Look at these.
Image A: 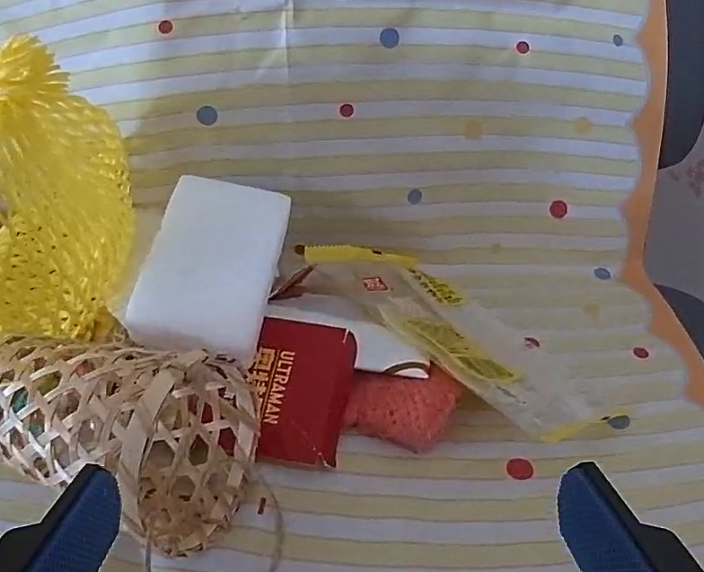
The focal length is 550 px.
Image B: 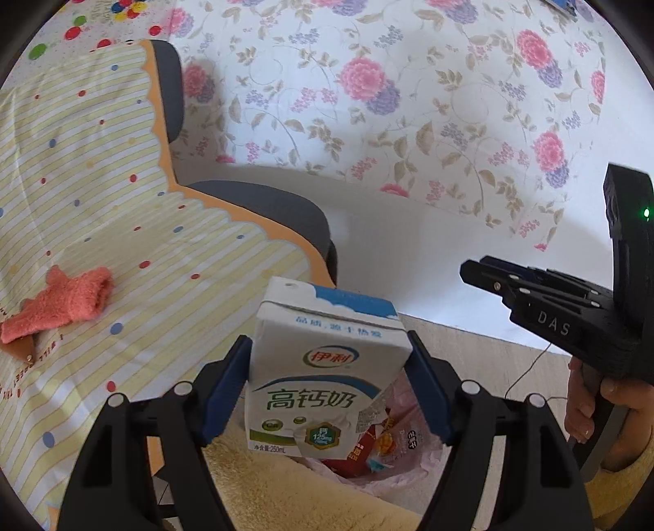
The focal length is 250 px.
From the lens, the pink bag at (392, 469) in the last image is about 31 cm away.
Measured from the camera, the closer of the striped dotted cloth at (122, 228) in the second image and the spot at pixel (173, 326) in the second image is the spot at pixel (173, 326) in the second image.
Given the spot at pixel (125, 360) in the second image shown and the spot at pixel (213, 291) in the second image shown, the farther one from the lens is the spot at pixel (213, 291) in the second image shown.
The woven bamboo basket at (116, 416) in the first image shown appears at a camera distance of 18 cm.
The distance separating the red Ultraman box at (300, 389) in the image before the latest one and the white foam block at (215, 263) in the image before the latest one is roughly 8 cm.
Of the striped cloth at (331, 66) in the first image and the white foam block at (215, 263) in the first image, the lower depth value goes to the white foam block.
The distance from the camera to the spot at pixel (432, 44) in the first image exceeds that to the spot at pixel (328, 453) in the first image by 10 cm.
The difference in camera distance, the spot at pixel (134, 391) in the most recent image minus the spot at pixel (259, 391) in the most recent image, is 3 cm.
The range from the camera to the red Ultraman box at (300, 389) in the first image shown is 28 cm.
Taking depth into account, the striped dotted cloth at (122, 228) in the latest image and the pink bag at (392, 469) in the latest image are 59 cm apart.
